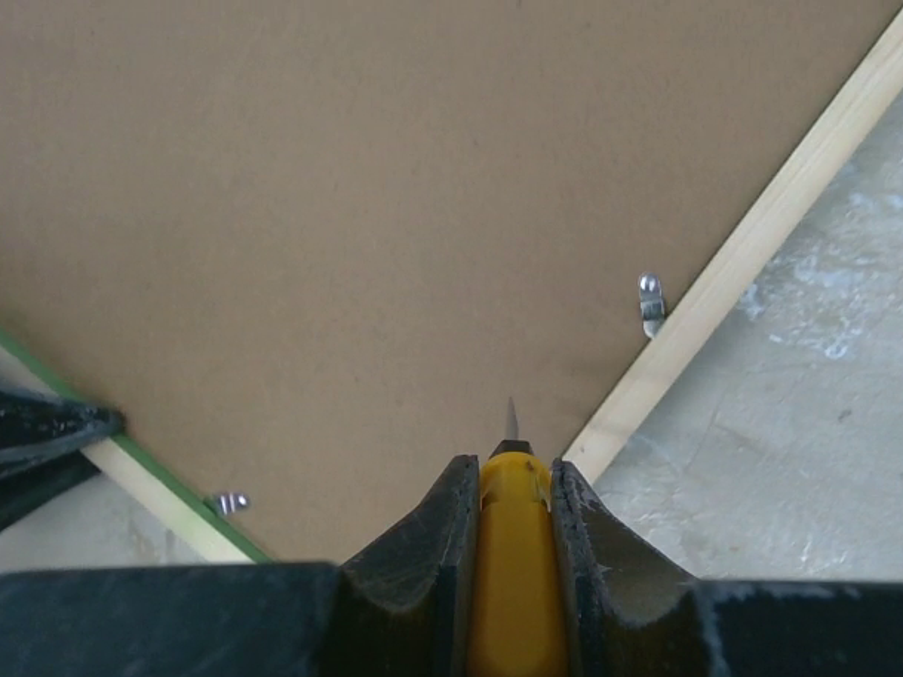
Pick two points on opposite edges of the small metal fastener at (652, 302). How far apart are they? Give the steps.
Physical span: about 2.3 cm
Opposite edges: (652, 274), (652, 337)
Span in pixels = 337 - 274 = 63 px
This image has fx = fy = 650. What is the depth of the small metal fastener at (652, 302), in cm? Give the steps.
Depth = focal length * physical span / span in pixels = 650 * 2.3 / 63 = 23.7 cm
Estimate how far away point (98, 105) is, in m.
0.270
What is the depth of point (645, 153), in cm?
23.0
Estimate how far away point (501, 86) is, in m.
0.233
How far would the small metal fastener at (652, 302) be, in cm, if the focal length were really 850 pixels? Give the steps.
Depth = focal length * physical span / span in pixels = 850 * 2.3 / 63 = 31.0 cm
